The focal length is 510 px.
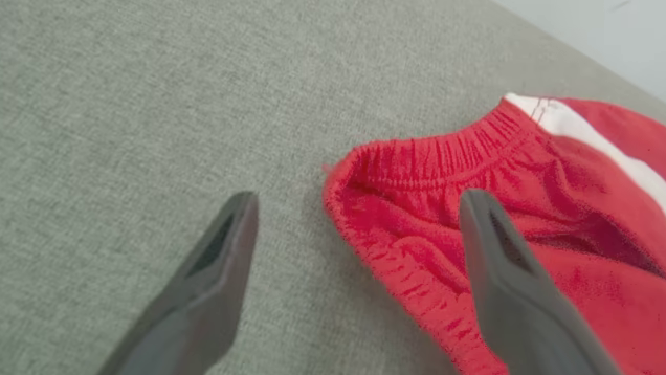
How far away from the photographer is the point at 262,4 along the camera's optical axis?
8.92 inches

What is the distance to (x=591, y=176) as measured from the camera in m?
0.183

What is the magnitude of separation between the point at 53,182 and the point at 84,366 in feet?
0.172

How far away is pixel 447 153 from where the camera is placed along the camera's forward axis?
7.34 inches

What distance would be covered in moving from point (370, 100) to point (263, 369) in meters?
0.122

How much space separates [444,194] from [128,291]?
10.7 cm

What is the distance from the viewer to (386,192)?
17.8 cm

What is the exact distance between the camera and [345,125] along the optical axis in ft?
0.662

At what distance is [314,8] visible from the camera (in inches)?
9.49

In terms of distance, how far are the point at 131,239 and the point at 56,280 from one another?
0.022 m

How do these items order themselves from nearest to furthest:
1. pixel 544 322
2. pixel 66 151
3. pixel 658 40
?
pixel 544 322 → pixel 66 151 → pixel 658 40

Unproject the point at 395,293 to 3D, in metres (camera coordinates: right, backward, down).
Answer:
(0.019, -0.152, 0.032)

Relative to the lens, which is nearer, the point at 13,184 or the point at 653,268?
the point at 13,184

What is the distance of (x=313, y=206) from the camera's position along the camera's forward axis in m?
0.175

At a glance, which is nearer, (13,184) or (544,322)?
(544,322)

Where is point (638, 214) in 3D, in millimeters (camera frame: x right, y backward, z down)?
(110, -177, 10)

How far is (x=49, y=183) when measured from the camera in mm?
145

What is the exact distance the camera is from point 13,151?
0.478ft

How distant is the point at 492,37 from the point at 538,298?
26.9 centimetres

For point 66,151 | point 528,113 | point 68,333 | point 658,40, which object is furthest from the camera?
point 658,40

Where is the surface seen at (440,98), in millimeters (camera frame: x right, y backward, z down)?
(51, -239, -42)

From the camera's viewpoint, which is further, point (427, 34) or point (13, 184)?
point (427, 34)

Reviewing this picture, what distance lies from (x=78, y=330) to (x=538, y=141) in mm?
170
